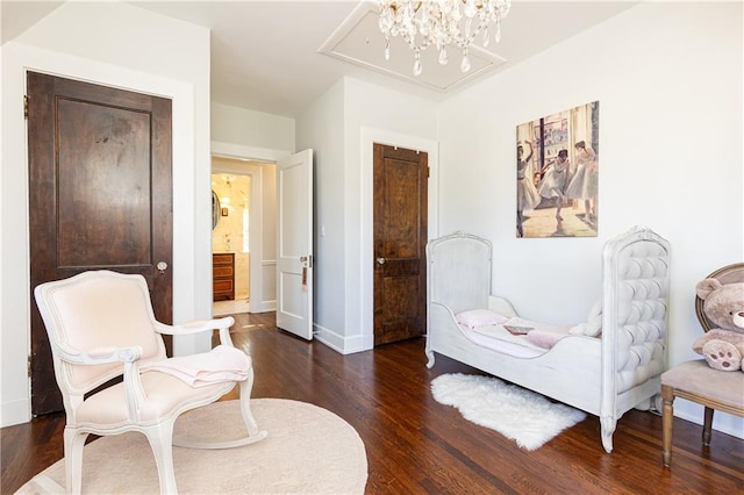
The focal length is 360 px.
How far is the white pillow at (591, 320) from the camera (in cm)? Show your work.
Edges: (601, 302), (571, 334)
Real size ≈ 25.3 cm
Size in pixels = √((601 - 571)² + (334 - 302)²) = 44 px
Depth = focal length × real size / size in pixels = 360 × 25.3 / 44 = 207.0 cm
